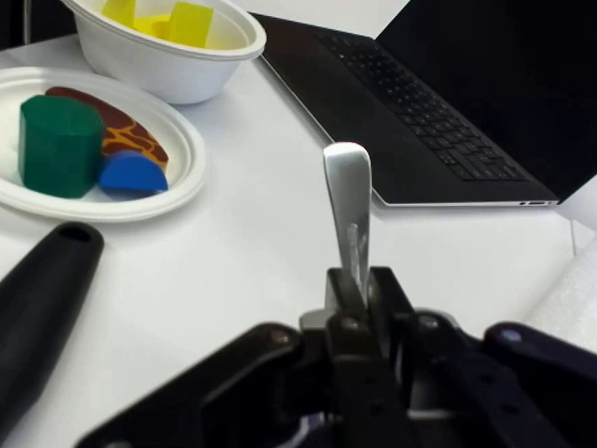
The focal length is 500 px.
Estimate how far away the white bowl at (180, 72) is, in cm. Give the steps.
Real size ≈ 12.7 cm
Opposite edges: (83, 51), (262, 51)
Size in the image = 262 − 83 = 179 px
Distance = focal length × real size / size in the image = 500 × 12.7 / 179 = 35.5 cm
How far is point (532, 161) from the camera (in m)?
0.515
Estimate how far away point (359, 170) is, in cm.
18.1
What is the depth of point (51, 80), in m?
0.326
